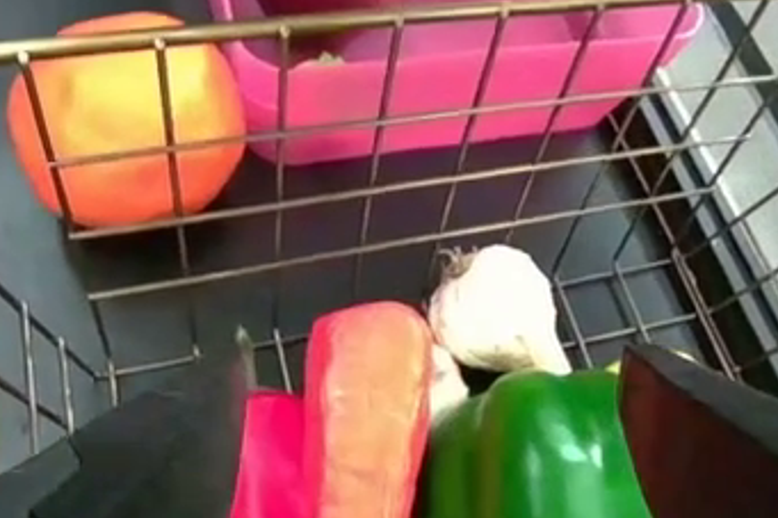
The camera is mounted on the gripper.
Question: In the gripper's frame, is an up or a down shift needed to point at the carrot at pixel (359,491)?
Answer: In the tool frame, the vertical direction toward the carrot at pixel (359,491) is down.

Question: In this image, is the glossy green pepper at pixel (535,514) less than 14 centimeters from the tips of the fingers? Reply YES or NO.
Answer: YES

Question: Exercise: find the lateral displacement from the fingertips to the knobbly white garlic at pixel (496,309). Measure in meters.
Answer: 0.03 meters to the right.

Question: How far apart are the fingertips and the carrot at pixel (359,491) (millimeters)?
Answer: Distance is 94 millimeters.

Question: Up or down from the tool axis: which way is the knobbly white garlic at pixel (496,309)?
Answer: Shift down.

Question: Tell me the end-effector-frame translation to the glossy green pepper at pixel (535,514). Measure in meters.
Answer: It's 0.03 meters to the right, 0.07 meters down and 0.05 meters forward in the gripper's frame.

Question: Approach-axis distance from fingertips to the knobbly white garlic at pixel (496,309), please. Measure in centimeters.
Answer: The knobbly white garlic at pixel (496,309): 13 centimeters.

